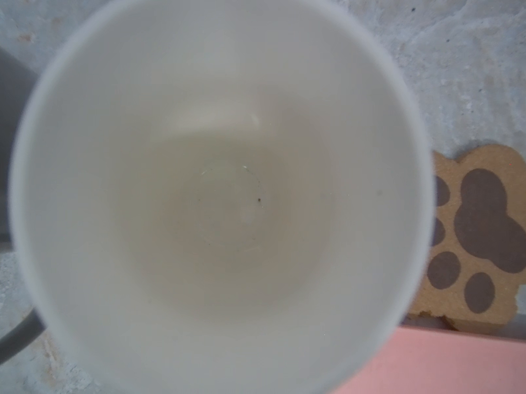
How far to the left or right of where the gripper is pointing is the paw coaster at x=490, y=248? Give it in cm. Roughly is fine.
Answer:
right 17
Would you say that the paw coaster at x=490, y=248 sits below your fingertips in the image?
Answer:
no
